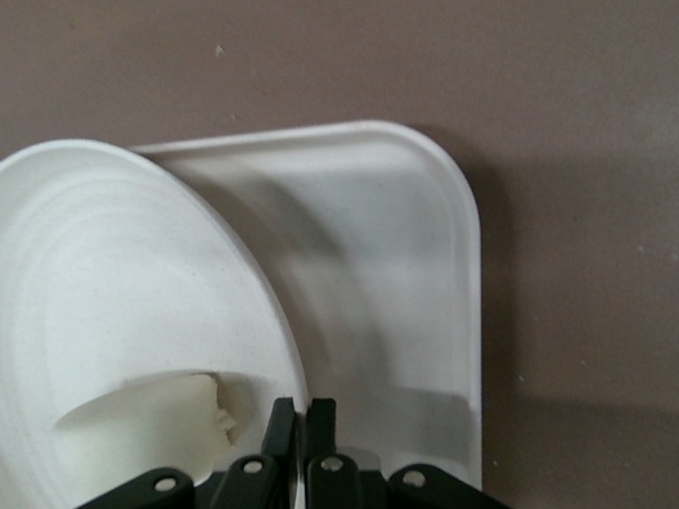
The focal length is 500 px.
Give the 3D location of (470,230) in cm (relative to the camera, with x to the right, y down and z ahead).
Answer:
(4.0, -0.7, 15.3)

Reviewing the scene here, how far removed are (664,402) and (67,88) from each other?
261 mm

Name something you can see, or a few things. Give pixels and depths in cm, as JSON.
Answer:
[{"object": "plate", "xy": [91, 296], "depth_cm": 22.0}, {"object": "bun", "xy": [149, 431], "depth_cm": 16.9}, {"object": "tray", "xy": [405, 269], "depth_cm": 16.4}]

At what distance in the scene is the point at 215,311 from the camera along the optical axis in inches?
7.52

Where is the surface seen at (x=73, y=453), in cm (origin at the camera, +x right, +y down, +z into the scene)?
(-9.0, 6.8, 16.9)

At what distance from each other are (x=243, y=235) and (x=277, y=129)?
0.137 ft

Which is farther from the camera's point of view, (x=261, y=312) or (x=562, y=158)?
(x=261, y=312)

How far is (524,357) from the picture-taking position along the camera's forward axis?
155 millimetres

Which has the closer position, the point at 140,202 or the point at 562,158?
the point at 562,158

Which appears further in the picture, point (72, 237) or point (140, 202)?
point (72, 237)

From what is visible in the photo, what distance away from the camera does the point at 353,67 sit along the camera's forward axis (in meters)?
0.17

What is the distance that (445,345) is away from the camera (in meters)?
0.16

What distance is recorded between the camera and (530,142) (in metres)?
0.15

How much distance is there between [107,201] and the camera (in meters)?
0.20

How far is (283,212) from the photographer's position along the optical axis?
0.18 m

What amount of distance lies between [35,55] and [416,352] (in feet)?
0.72

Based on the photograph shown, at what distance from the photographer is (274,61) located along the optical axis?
180 millimetres

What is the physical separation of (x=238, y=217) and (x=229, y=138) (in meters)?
0.03
